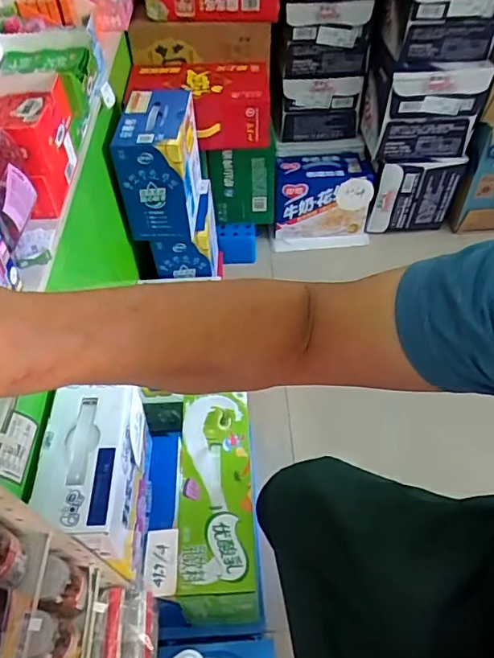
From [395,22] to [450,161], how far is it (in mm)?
390

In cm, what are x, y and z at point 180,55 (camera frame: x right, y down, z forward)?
(-17.0, -70.0, 130.0)

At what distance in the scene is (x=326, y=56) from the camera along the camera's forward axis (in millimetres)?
1382

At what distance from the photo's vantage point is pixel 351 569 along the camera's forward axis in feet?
2.122

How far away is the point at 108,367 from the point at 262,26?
4.138ft

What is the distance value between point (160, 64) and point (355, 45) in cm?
52.5

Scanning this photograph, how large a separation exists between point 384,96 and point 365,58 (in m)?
0.133

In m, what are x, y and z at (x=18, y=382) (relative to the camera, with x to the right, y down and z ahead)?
(-0.106, 0.025, 0.237)

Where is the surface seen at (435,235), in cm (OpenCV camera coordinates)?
(60.0, -29.8, 161.8)

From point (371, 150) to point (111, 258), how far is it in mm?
800

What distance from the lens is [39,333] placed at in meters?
0.243

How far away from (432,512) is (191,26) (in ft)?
3.945

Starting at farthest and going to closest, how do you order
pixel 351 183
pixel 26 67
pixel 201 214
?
pixel 351 183 → pixel 201 214 → pixel 26 67

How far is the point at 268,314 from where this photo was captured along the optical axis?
0.345 meters

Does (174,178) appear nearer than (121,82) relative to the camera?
Yes

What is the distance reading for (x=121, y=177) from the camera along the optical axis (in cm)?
103.2

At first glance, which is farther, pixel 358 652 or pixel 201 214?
pixel 201 214

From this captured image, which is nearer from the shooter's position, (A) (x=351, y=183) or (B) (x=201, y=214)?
(B) (x=201, y=214)

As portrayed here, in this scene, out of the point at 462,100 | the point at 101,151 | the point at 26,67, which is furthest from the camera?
the point at 462,100

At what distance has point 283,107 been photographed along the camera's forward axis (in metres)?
1.470

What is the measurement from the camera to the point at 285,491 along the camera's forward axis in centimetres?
73.8

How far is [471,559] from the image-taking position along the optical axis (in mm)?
576

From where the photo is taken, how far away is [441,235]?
63.76 inches
